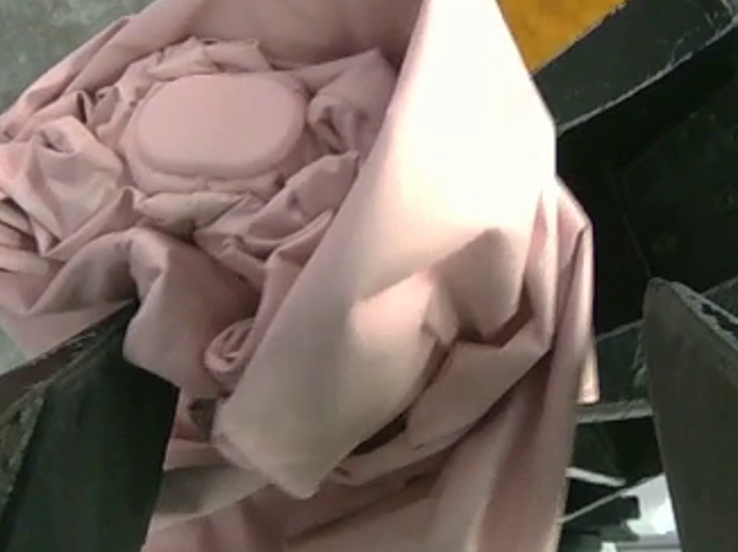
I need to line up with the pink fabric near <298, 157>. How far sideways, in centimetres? left: 1.4
